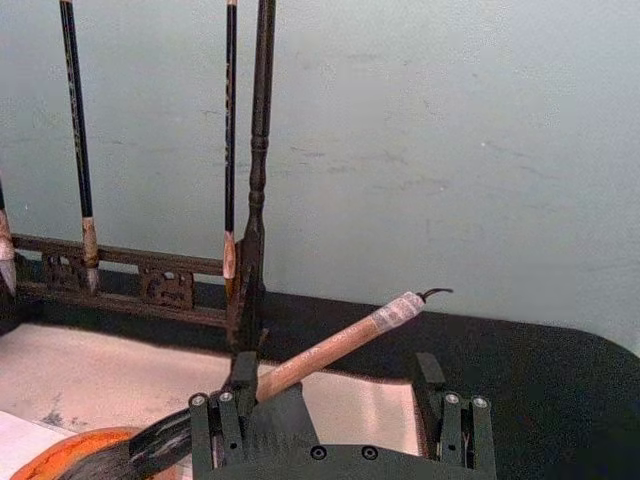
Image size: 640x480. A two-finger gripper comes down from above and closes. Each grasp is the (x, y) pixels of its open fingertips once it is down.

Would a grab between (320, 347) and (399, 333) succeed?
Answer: No

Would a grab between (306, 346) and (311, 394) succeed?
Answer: Yes

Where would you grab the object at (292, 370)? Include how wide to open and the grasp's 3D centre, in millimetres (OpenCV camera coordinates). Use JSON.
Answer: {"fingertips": [[331, 327], [346, 376]], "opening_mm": 47, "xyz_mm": [12, 65, 233]}

